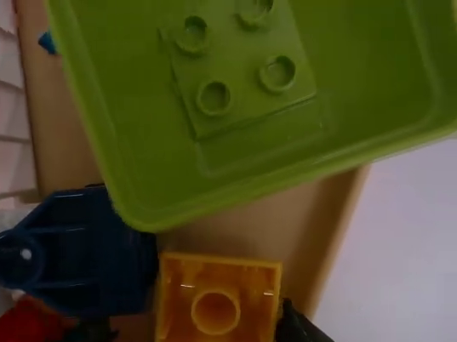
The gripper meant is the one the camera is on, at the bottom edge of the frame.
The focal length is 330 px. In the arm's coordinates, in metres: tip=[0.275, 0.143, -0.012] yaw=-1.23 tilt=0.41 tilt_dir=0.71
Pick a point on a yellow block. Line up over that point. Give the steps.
Yellow block: pixel (214, 339)
Going straight down, the gripper lands at: (193, 327)
Error right in the picture: about 0.007 m
Error up in the picture: about 0.001 m
Picture right, in the arm's axes = (cos(yaw), sin(yaw)) = (cos(-1.23), sin(-1.23)) = (0.334, -0.942)
Picture up, in the arm's axes = (-sin(yaw), cos(yaw)) = (0.942, 0.334)
Move = error right * picture right + error up * picture up = 0.007 * (0.334, -0.942) + 0.001 * (0.942, 0.334) = (0.003, -0.006) m
Target = tip + move = (0.275, 0.143) + (0.003, -0.006) = (0.278, 0.137) m
Length of the move = sqrt(0.003^2 + (-0.006)^2) = 0.007 m
Lined up to begin with (within 0.02 m)? 0.007 < 0.02, so yes
